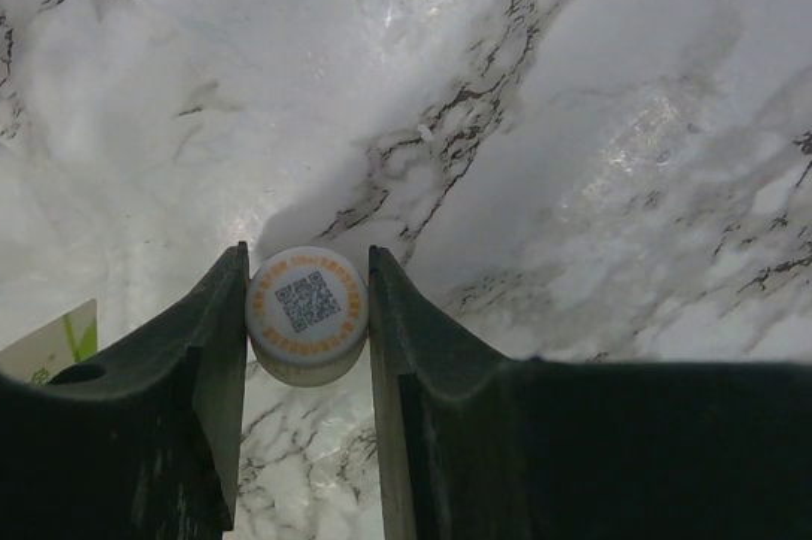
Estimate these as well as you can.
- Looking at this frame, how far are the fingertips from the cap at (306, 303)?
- 1.8 centimeters
